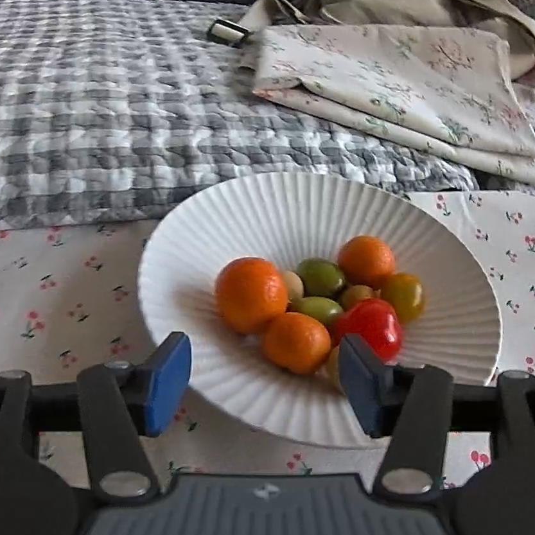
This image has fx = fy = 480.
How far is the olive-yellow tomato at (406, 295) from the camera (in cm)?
29.8
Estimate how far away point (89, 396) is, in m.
0.085
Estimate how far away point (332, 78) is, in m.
0.434
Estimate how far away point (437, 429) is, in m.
0.076
